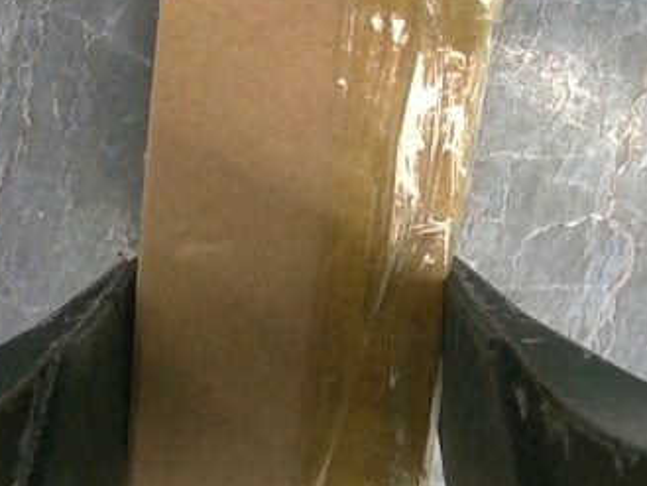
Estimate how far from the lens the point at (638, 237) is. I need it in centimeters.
around 22.9 centimetres
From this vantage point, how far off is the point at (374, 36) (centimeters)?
around 11.8 centimetres
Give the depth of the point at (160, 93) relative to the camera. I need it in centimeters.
around 11.9 centimetres
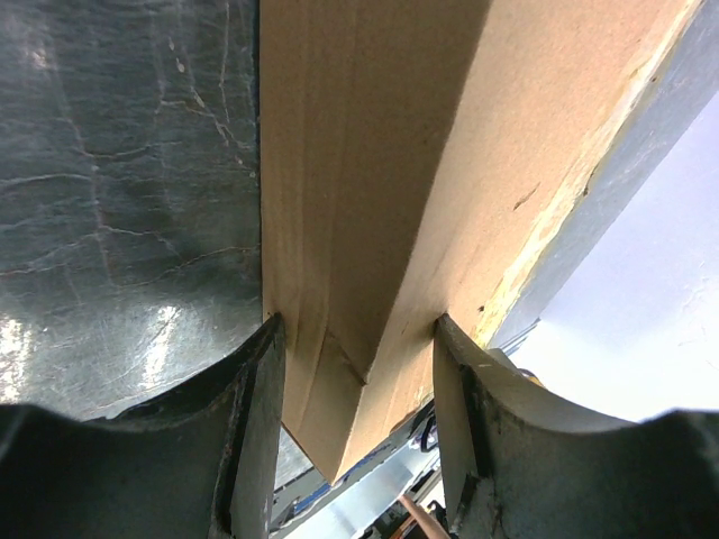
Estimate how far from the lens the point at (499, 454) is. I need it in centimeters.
around 6.8 centimetres
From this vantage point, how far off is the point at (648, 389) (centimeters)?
around 71.1 centimetres
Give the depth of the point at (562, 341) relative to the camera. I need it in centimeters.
around 78.6 centimetres
